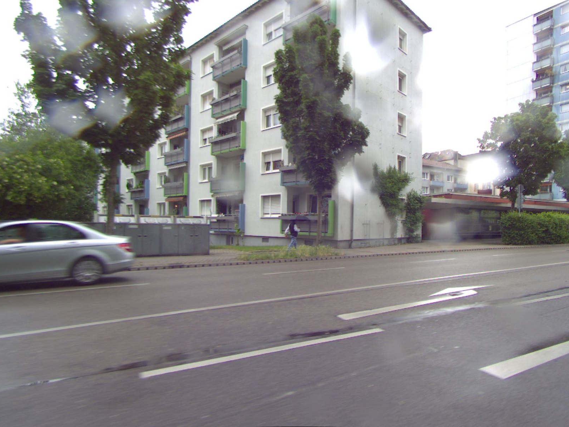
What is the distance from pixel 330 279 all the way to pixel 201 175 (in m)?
22.7

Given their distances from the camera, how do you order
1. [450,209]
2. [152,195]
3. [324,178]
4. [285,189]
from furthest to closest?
1. [152,195]
2. [450,209]
3. [285,189]
4. [324,178]

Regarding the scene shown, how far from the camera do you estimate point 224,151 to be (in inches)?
1050

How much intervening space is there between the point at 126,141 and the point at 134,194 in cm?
2715

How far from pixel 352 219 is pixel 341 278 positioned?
1164 cm

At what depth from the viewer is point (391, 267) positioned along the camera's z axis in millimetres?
10365

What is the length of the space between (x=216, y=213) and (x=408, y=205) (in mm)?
13702

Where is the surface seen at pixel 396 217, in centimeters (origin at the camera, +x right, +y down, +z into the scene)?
(752, 27, 2317)

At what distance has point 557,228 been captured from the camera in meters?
26.2

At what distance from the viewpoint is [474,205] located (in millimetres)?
29162

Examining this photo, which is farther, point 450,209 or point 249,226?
point 450,209

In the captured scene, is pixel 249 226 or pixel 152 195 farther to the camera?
pixel 152 195

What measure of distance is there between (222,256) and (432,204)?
2056 cm

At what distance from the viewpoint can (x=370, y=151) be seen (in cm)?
2095

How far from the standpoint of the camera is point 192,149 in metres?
29.5

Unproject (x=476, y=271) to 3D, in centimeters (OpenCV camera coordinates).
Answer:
(532, 155, 949)

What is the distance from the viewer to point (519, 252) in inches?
613

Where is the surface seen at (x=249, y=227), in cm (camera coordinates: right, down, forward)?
(-238, 95, 2395)

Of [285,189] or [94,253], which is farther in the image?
[285,189]

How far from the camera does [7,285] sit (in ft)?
24.4

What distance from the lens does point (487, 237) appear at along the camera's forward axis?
28600 millimetres

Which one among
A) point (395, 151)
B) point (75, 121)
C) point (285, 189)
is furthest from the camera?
point (395, 151)

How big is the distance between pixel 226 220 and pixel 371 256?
13350mm
